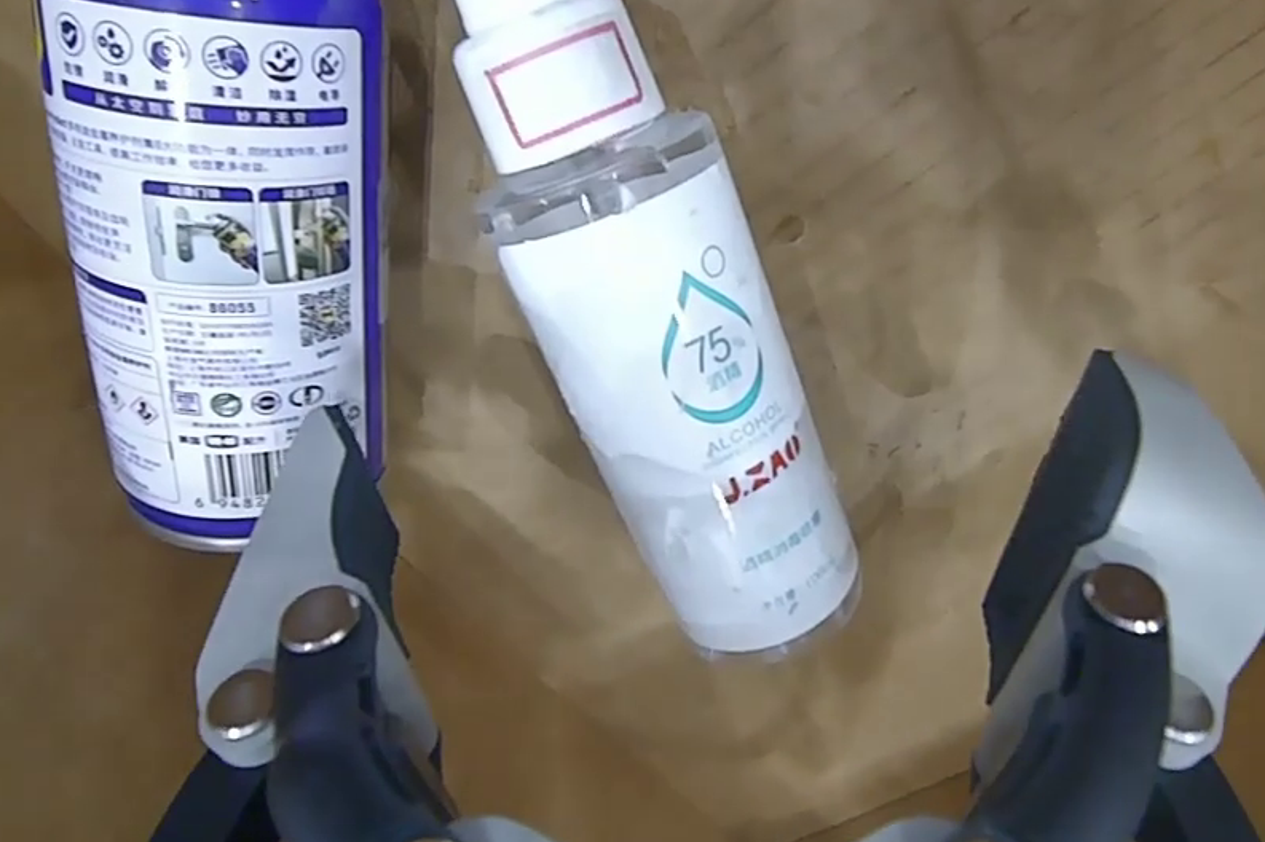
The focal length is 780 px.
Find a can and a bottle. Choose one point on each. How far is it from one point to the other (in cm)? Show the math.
Can: pixel (208, 8), depth ≈ 9.2 cm
Bottle: pixel (618, 225), depth ≈ 10.7 cm
Gap in the image plane ≈ 5.4 cm
Depth gap = 10.7 − 9.2 = 1.5 cm
Distance = √(gap in the image plane² + depth gap²) = √(5.4² + 1.5²) = 5.6 cm
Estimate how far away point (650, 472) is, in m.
0.123
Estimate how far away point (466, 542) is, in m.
0.178
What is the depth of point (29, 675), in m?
0.110
